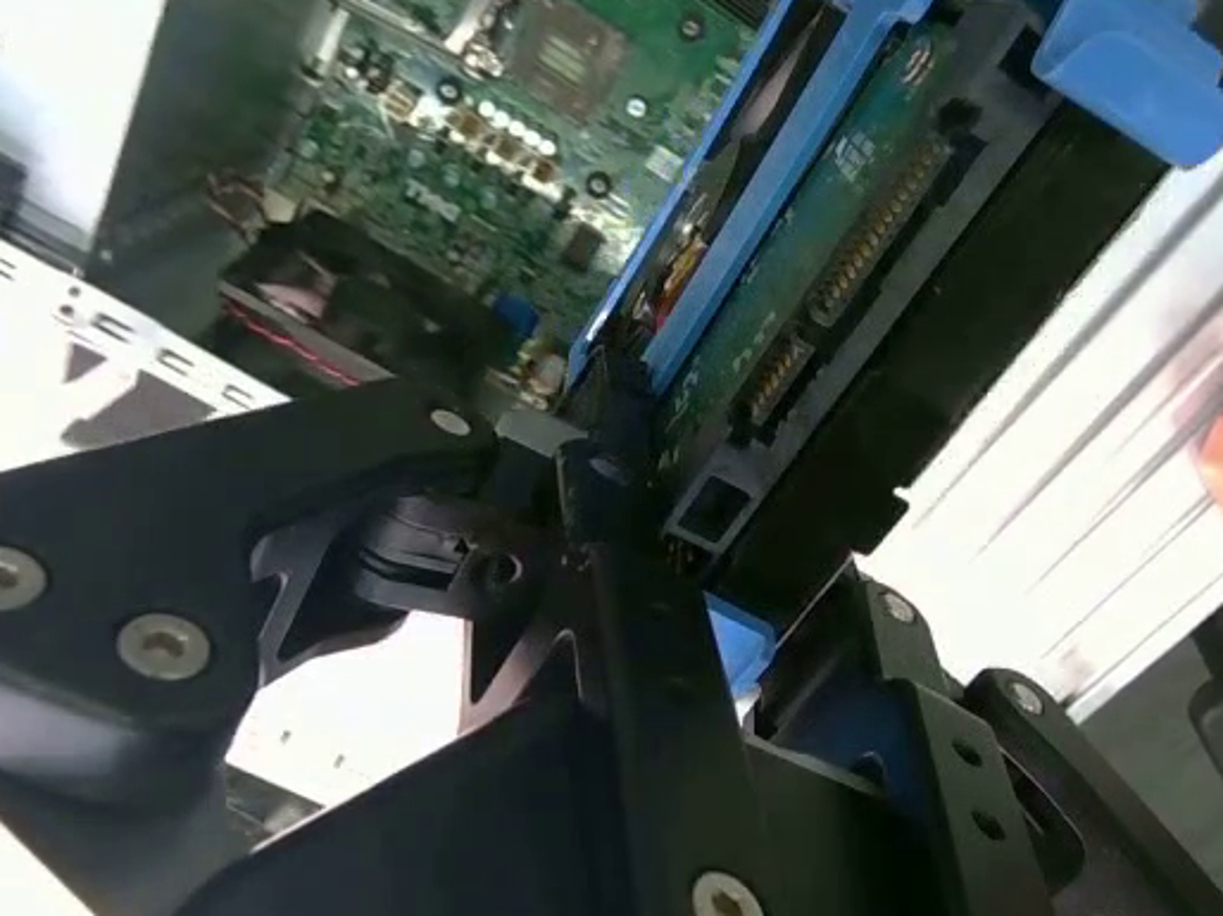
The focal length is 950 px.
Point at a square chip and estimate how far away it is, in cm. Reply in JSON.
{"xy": [567, 55], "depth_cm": 39.2}
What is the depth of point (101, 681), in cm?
6.3
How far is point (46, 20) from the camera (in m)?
0.268
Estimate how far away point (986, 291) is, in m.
0.102
